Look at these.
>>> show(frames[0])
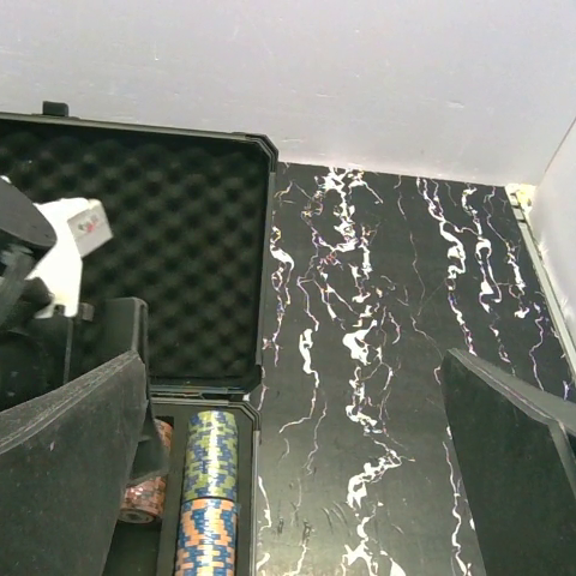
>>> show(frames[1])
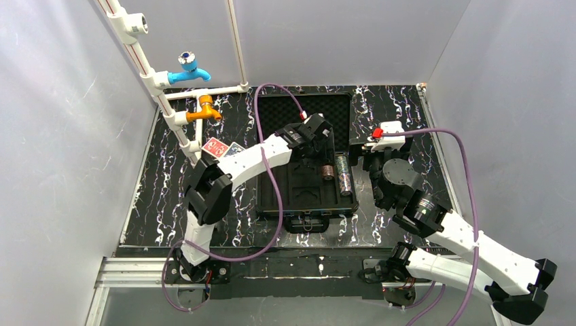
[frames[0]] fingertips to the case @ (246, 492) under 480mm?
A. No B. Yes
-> B
